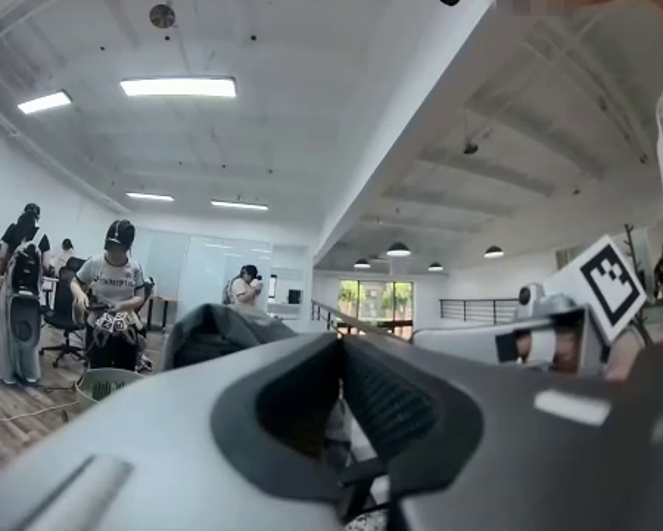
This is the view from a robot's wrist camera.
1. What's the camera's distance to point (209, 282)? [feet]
About 17.3 feet
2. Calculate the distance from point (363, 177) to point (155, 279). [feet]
About 19.0 feet
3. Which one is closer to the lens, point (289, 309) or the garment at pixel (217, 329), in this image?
The garment at pixel (217, 329)
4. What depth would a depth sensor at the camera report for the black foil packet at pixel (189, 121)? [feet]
This photo doesn't show any black foil packet.
